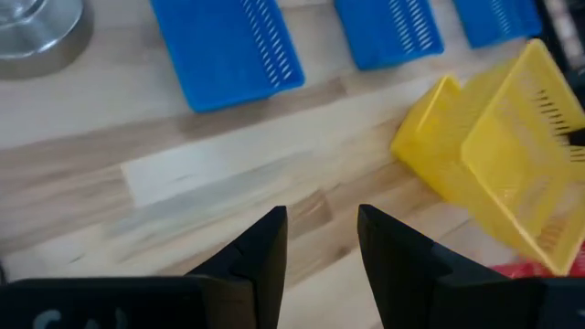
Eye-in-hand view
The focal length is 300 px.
If the hand keeps moving straight where it points, how far until the fingertips are level with the blue basket at pixel (388,26) in mm? Just the number. 366
To line the hand up with the blue basket at pixel (388,26), how far left or right, and how far up or down in mm? Just the number. Positive means right and up. +122, +101
